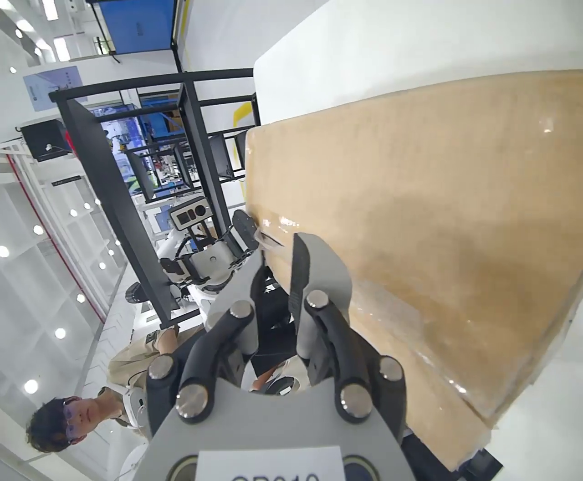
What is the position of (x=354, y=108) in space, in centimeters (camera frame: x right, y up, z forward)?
(4.1, 7.4, 12.3)

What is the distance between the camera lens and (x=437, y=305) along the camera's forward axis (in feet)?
0.340

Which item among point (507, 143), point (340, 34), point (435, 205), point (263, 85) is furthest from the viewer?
point (263, 85)

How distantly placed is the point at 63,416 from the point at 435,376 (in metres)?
1.188

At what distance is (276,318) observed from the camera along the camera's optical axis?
1042 mm

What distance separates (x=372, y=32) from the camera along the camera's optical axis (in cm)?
24.0

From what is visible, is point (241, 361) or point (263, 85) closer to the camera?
point (241, 361)

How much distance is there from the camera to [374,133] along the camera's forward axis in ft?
0.379

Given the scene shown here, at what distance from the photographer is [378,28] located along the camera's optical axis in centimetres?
23.2

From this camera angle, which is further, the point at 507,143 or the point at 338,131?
the point at 338,131

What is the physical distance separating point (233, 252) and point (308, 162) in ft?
0.701

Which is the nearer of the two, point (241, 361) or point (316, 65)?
point (241, 361)

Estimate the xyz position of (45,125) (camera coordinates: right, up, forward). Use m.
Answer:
(-2.830, 1.370, 2.415)

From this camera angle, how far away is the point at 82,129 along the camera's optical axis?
1.877 feet

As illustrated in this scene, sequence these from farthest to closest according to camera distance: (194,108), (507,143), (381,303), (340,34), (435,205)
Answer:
(194,108)
(340,34)
(381,303)
(435,205)
(507,143)

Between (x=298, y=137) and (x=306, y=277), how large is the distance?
0.427ft

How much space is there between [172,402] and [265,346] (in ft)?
3.319

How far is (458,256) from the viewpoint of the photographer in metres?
0.091

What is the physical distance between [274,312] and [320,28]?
1000 millimetres

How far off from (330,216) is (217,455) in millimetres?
144

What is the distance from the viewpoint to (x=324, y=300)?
82 mm

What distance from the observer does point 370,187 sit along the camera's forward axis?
12.6cm

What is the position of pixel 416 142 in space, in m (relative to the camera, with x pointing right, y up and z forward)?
(0.061, 0.044, 0.096)
